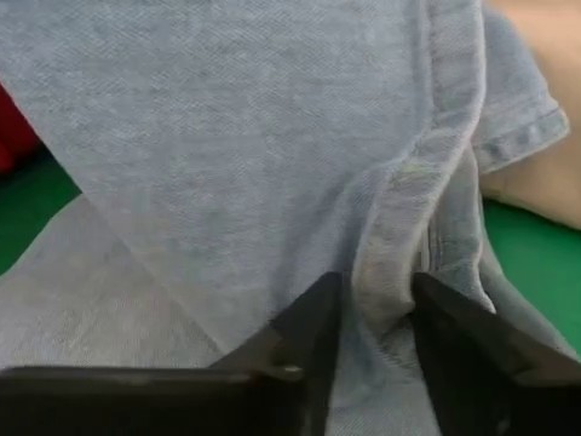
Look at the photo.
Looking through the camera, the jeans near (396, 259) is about 103 mm away.
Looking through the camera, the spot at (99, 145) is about 116 mm away.
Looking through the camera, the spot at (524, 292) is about 150 mm away.
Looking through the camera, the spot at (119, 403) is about 38 mm away.
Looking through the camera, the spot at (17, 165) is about 244 mm away.
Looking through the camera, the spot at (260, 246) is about 126 mm away.
